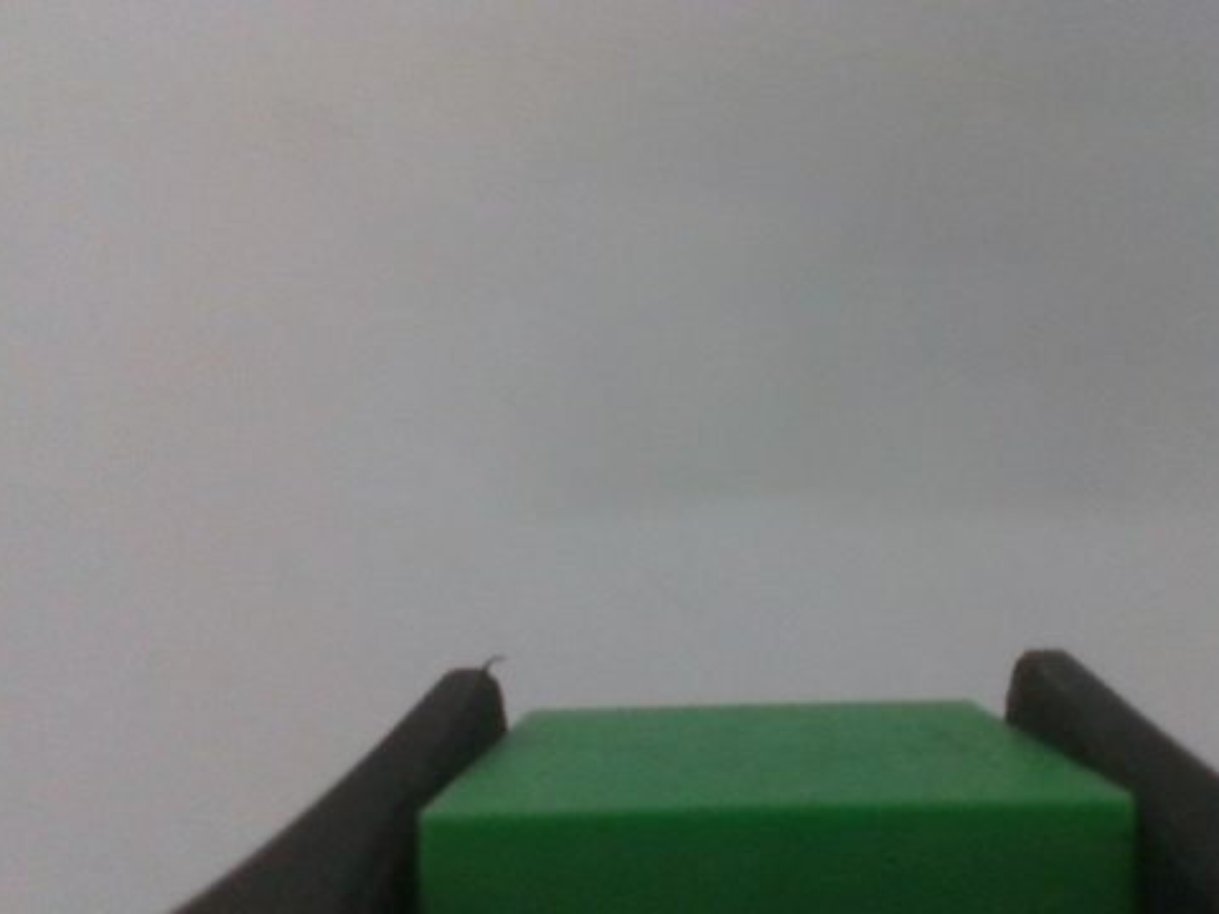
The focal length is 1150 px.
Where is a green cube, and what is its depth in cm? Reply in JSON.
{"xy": [890, 808], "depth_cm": 8.6}
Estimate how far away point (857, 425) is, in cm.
23.7
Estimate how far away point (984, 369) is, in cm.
24.2
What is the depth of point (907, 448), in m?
0.238
